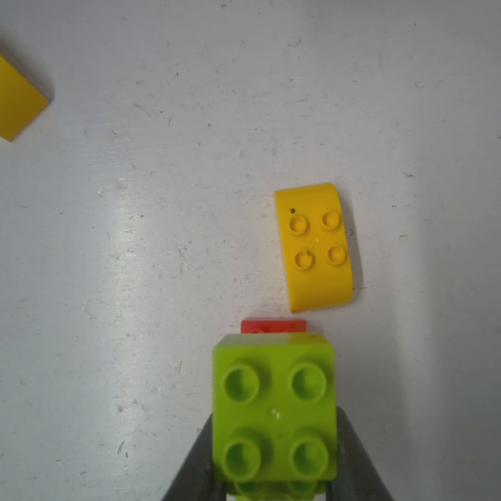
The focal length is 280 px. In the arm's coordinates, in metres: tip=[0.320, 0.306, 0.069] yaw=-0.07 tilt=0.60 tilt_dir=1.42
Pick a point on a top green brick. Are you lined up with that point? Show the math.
Top green brick: at (273, 381)
Spot straight below the gripper: (265, 421)
Gap right in the image ≈ -0.001 m
Gap up in the image ≈ 0.018 m
Image right, in the arm's axes = (cos(yaw), sin(yaw)) = (cos(-0.07), sin(-0.07)) = (0.998, -0.070)
Image up, in the arm's axes = (-sin(yaw), cos(yaw)) = (0.070, 0.998)
Move = gap right × image right + gap up × image up = -0.001 × (0.998, -0.070) + 0.018 × (0.070, 0.998) = (0.000, 0.018) m
New position = tip + move = (0.320, 0.306) + (0.000, 0.018) = (0.320, 0.324) m
Length of the move = √(0.000² + 0.018²) = 0.018 m
Lined up (within 0.02 m)? 0.018 < 0.02, so yes
